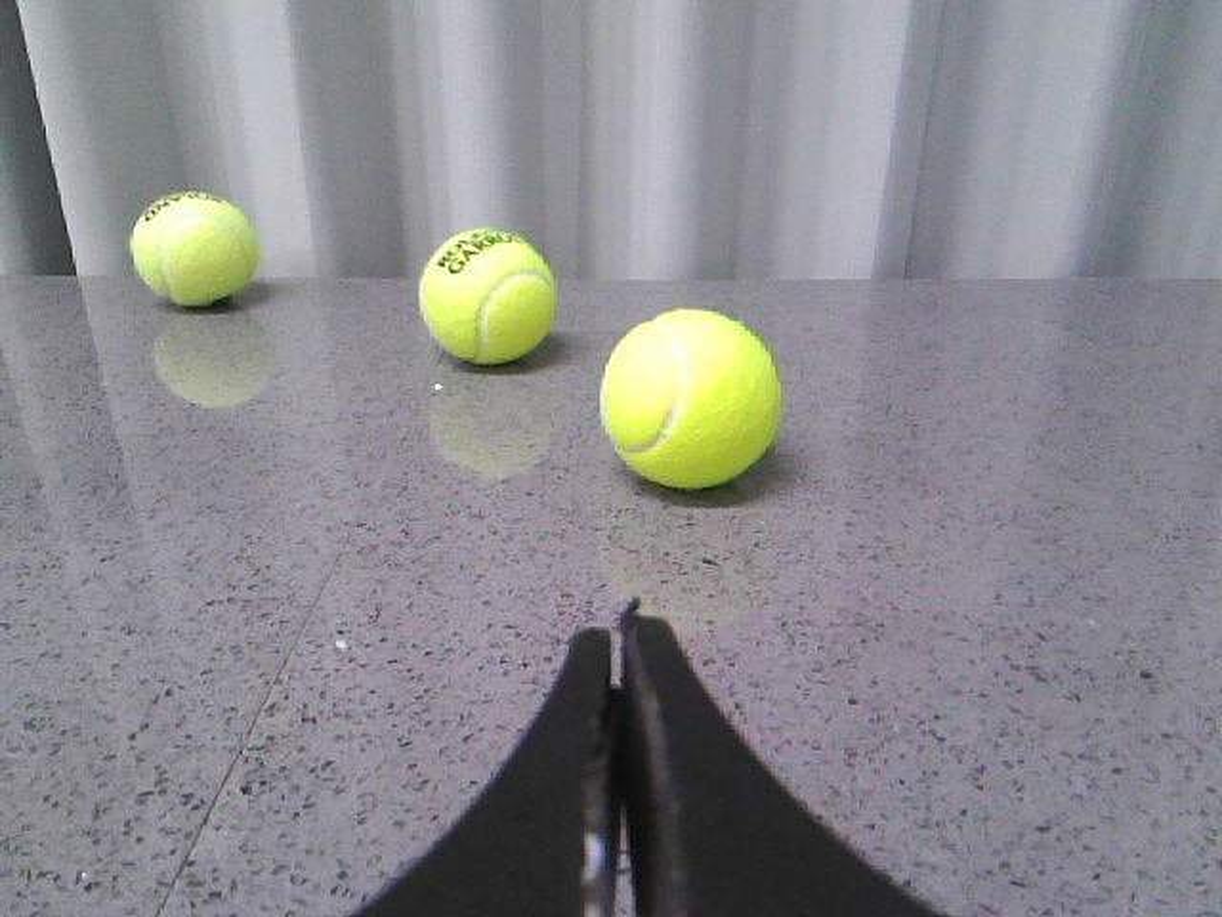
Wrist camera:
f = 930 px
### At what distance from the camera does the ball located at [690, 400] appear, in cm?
31.2cm, roughly.

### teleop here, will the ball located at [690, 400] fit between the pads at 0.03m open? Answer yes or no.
no

